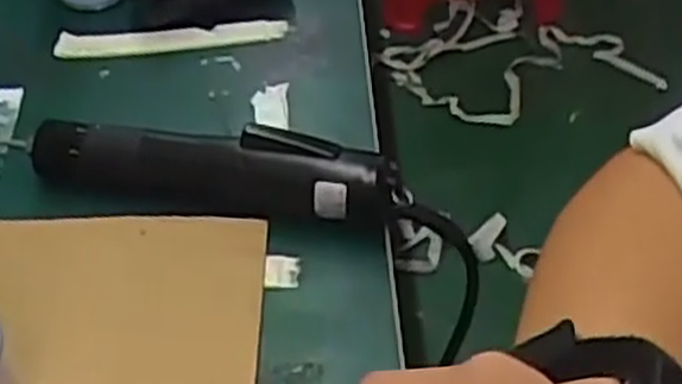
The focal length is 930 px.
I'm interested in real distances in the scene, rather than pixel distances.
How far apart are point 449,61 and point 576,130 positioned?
0.861 feet

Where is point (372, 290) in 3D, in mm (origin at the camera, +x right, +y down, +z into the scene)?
(16, 49, 472)

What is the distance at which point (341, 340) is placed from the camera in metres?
0.455

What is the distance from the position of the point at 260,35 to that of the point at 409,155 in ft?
3.067

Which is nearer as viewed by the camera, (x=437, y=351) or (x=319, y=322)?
(x=319, y=322)

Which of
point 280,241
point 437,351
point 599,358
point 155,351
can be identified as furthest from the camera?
point 437,351

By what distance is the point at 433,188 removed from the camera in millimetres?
1502

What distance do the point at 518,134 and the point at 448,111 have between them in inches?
5.08

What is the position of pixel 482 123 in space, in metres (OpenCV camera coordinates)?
(0.244, -0.119, 1.595)

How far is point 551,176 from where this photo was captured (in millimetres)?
1576

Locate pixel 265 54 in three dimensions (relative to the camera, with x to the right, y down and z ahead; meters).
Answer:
(-0.048, -0.088, 0.588)

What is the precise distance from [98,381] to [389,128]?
1093 millimetres

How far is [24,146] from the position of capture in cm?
51.8

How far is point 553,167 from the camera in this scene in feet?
5.178

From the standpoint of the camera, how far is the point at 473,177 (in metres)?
1.543

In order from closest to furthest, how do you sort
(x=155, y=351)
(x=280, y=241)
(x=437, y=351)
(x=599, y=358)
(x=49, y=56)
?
(x=599, y=358), (x=155, y=351), (x=280, y=241), (x=49, y=56), (x=437, y=351)

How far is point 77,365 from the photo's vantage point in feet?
1.438

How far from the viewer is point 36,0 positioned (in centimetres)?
61.4

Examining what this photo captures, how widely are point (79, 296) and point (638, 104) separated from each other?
1.399m

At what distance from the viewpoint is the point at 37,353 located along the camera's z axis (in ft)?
1.444

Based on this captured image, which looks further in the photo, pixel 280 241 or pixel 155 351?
pixel 280 241

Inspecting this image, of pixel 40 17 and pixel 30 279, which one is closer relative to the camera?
pixel 30 279

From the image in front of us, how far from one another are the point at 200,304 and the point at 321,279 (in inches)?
2.51
